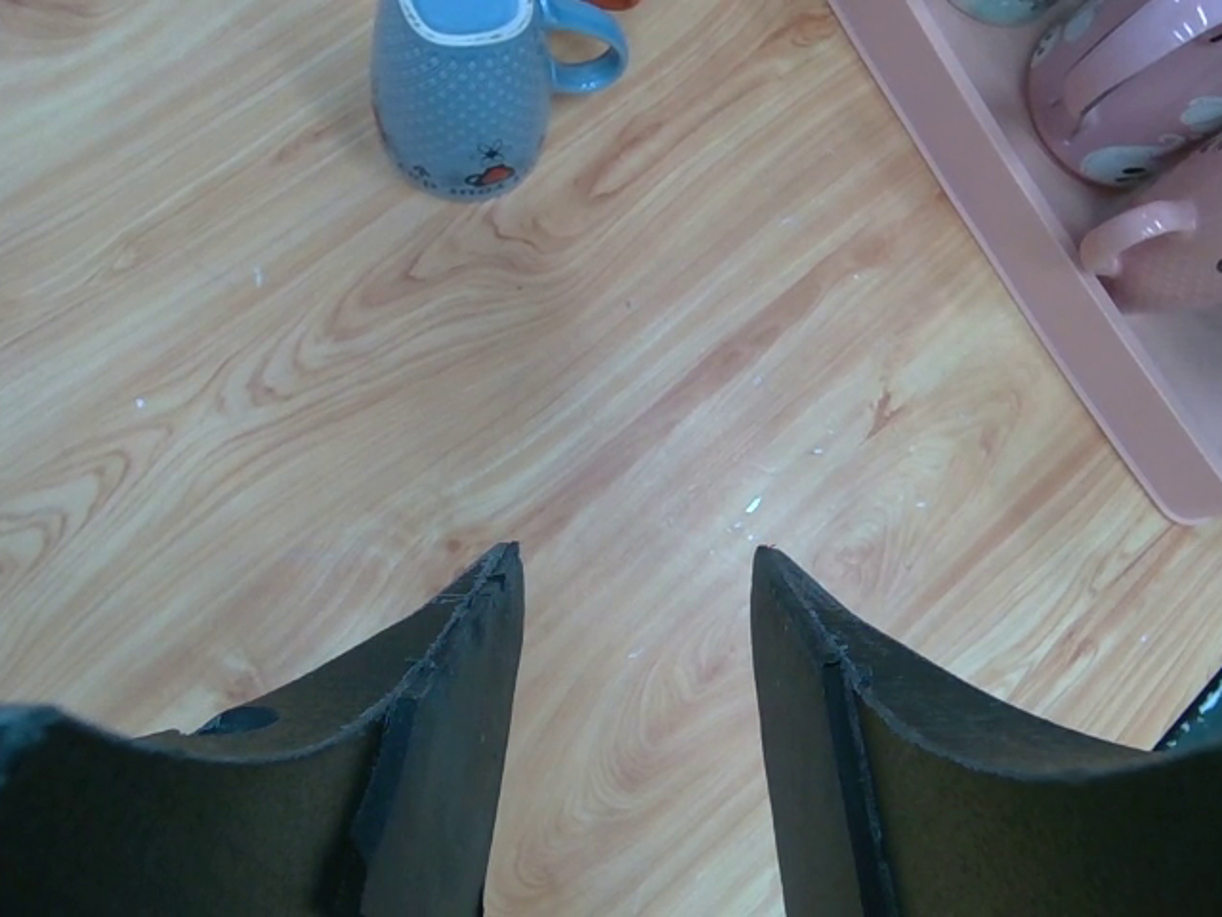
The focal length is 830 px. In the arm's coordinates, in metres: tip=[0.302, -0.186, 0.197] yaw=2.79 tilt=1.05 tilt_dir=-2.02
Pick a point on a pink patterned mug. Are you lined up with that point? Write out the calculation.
Pink patterned mug: at (1154, 71)
Going straight down, the gripper lands at: (554, 577)
Offset right in the image ~ 0.214 m
Offset up in the image ~ 0.192 m
Image right, in the arm's axes = (cos(yaw), sin(yaw)) = (cos(2.79), sin(2.79)) = (-0.939, 0.344)
Image up, in the arm's axes = (-sin(yaw), cos(yaw)) = (-0.344, -0.939)
Move = offset right * image right + offset up * image up = 0.214 * (-0.939, 0.344) + 0.192 * (-0.344, -0.939) = (-0.267, -0.107) m
Goal = tip + move = (0.302, -0.186) + (-0.267, -0.107) = (0.035, -0.293) m
Distance to move = sqrt((-0.267)**2 + (-0.107)**2) = 0.288 m
Lined up (within 0.02 m)? 0.288 >= 0.02, so no
